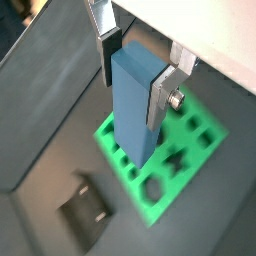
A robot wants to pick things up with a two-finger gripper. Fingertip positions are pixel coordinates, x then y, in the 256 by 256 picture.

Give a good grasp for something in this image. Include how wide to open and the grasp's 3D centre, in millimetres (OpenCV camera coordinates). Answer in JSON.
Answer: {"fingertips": [[93, 208], [100, 179]], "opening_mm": 59, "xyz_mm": [-75, 132, 414]}

